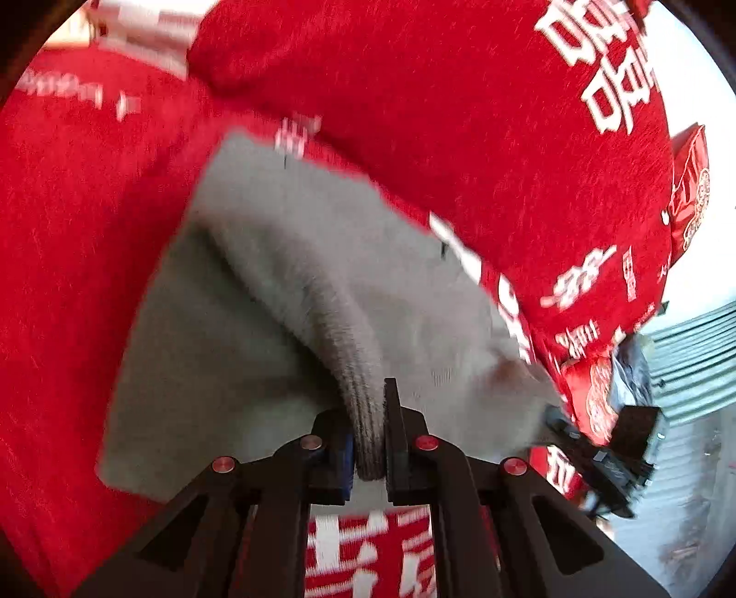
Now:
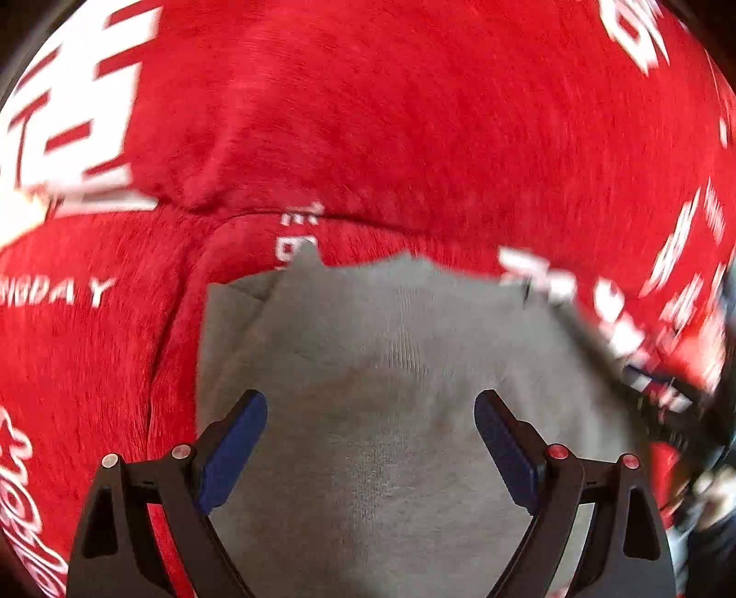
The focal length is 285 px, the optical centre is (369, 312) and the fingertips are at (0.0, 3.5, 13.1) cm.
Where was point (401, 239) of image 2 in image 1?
[363, 174]
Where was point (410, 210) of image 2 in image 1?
[380, 155]
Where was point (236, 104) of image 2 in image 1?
[307, 29]
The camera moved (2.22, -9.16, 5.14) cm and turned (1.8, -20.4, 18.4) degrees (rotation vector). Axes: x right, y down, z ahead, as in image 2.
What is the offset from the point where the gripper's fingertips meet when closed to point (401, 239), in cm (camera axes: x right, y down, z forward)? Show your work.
In image 1: (363, 174)
Lens distortion: too large to triangulate
Estimated depth ≈ 23.8 cm
Right of the camera ≈ 2.8 cm
Down from the camera ≈ -6.2 cm
From the fingertips = (right, down, depth) - fingertips = (2.8, -6.2, 23.8) - (0.0, 3.5, 13.1) = (2.8, -9.7, 10.7) cm
Between the fingers? no
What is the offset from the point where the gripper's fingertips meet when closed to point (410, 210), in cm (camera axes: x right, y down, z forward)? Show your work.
In image 1: (380, 155)
Lens distortion: too large to triangulate
Estimated depth ≈ 20.5 cm
Right of the camera ≈ 3.1 cm
Down from the camera ≈ -7.7 cm
From the fingertips = (right, down, depth) - fingertips = (3.1, -7.7, 20.5) - (0.0, 3.5, 13.1) = (3.1, -11.2, 7.4) cm
Between the fingers? no
